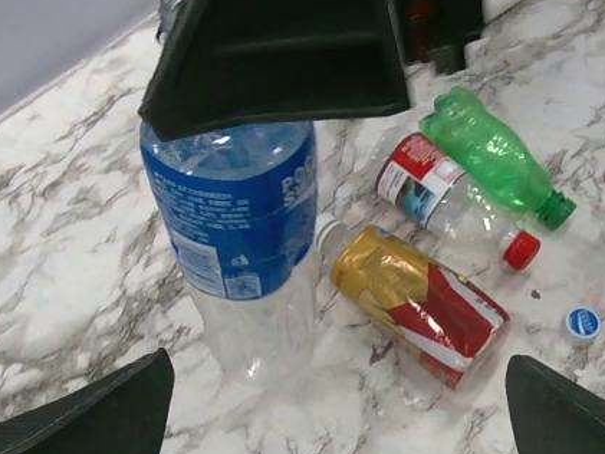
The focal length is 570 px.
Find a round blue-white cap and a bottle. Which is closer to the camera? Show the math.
Round blue-white cap: at (584, 323), depth ≈ 46.6 cm
Bottle: at (463, 130), depth ≈ 51.3 cm
Compare the depths: 46.6 < 51.3
Answer: round blue-white cap
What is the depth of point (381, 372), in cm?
47.0
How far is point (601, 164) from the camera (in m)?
0.56
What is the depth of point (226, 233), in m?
0.20
